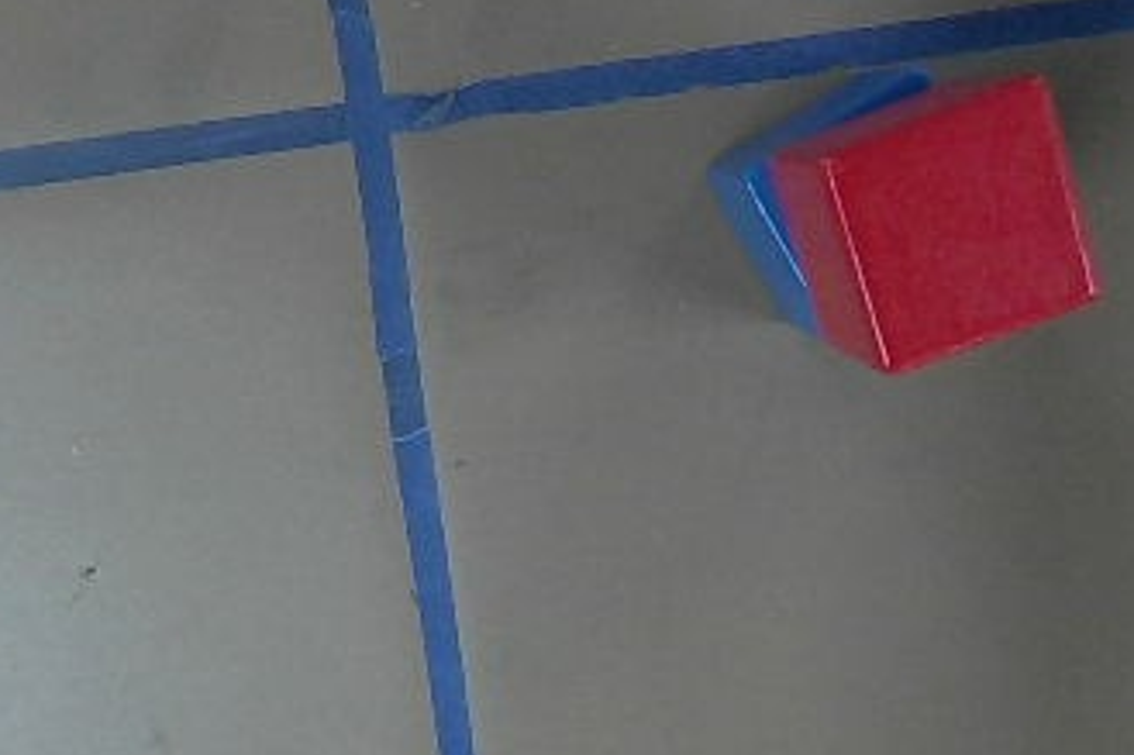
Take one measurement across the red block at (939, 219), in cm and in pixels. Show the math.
Physical size ≈ 5.2 cm
Endpoints: (898, 106), (983, 339)
Size in pixels = √((983 - 898)² + (339 - 106)²) = 248 px
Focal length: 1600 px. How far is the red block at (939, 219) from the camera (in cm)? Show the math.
Depth = focal length × physical size / size in pixels = 1600 × 5.2 / 248 = 33.5 cm
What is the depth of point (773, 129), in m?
0.413
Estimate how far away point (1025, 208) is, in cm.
33.2
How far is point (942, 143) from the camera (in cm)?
32.8
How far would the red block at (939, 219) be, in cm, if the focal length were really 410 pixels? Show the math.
Depth = focal length × physical size / size in pixels = 410 × 5.2 / 248 = 8.6 cm
